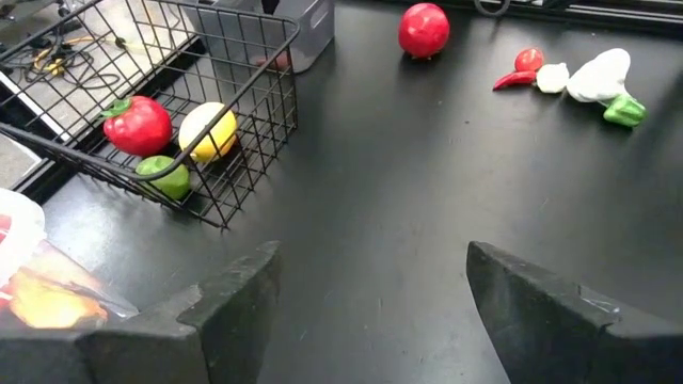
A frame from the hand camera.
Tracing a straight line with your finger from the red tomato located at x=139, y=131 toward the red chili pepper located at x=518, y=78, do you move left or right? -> right
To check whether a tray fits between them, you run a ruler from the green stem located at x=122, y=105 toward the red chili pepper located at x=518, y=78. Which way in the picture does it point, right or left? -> right
